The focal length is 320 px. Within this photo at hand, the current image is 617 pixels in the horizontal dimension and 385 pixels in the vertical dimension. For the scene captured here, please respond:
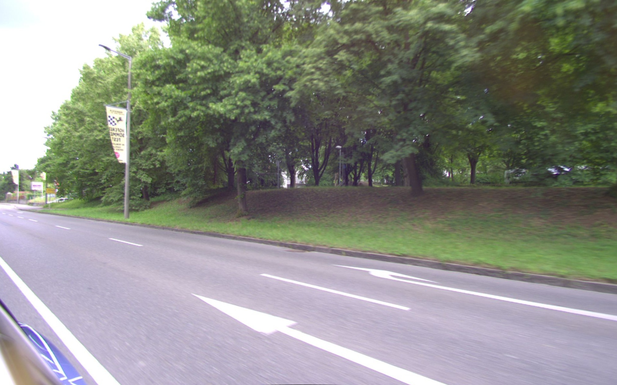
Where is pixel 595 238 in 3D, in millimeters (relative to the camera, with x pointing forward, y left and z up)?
(8231, -7482, -1174)

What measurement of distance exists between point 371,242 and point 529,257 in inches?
153

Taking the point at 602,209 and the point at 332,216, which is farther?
the point at 332,216

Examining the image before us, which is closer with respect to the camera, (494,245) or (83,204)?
(494,245)

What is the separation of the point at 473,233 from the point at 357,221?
4.50 m

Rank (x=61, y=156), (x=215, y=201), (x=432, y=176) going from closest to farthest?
(x=215, y=201), (x=432, y=176), (x=61, y=156)

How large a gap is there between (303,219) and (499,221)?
7942 millimetres

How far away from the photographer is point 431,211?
12.5m

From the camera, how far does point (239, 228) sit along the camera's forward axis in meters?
14.0

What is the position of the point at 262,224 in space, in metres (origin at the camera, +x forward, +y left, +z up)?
(15.44, 1.97, -1.53)

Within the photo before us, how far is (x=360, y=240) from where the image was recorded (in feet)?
33.0

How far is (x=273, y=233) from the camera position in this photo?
12429 millimetres

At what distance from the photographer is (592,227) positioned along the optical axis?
28.7 feet

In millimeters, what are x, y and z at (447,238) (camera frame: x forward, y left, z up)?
(9721, -4345, -1391)

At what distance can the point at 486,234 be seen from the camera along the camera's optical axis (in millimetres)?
9851

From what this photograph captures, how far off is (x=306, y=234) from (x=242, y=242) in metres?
2.35

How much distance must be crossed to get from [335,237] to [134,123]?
70.9 ft

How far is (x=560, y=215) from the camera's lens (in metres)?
9.75

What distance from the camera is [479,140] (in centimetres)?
1451

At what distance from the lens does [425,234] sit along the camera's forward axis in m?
10.6

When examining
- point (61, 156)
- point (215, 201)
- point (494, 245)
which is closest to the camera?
point (494, 245)

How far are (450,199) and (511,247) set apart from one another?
5001mm

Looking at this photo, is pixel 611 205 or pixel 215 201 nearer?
pixel 611 205
